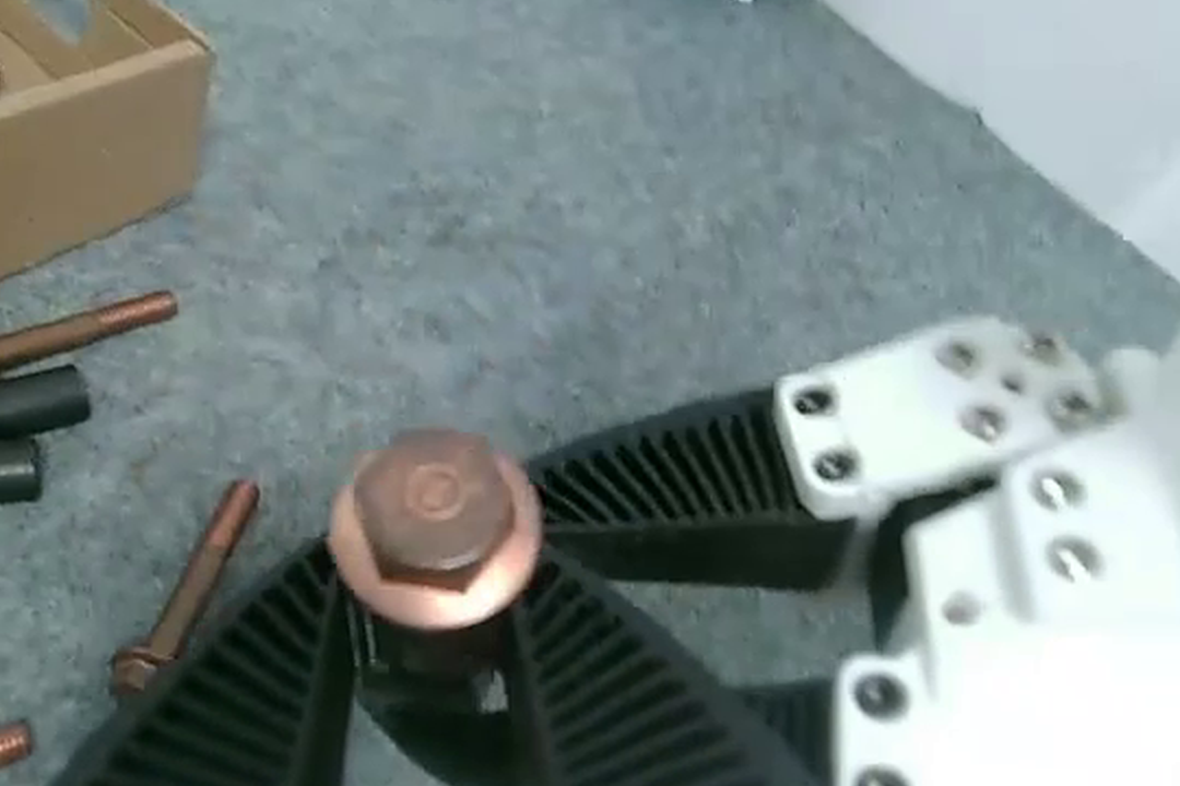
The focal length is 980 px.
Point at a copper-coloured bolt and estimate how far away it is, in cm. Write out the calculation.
Pixel: (215, 555)
Endpoints: (120, 695), (259, 490)
Apparent size = sqrt((259 - 120)^2 + (695 - 490)^2) = 248 px
True size ≈ 7.1 cm
Distance from the camera = focal length * true size / apparent size = 980 * 7.1 / 248 = 28.1 cm
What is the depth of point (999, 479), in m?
0.129
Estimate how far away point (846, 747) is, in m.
0.108
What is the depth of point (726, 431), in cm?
14.1
